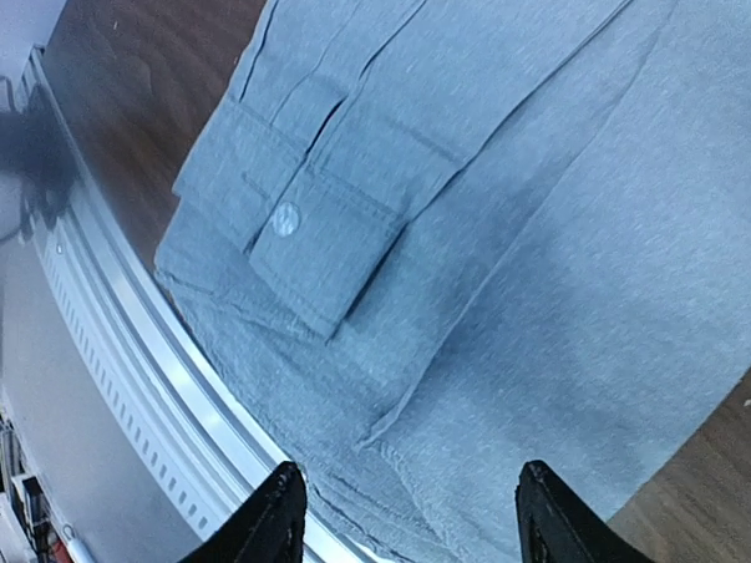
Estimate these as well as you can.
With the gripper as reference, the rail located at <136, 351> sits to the left.
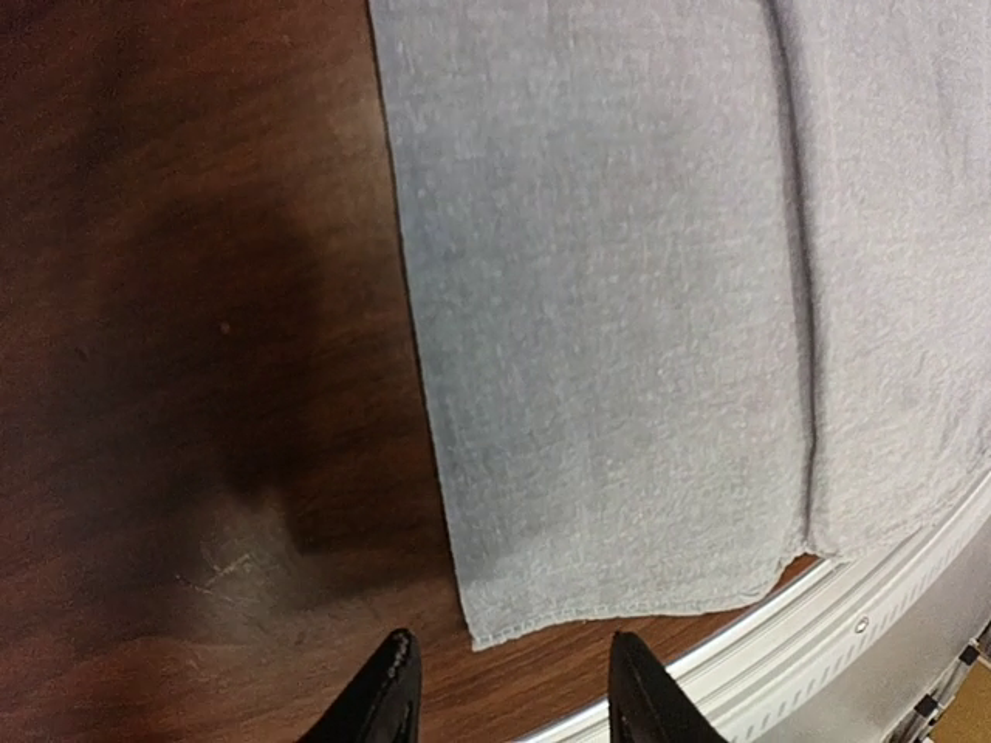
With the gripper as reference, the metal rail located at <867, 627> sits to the right.
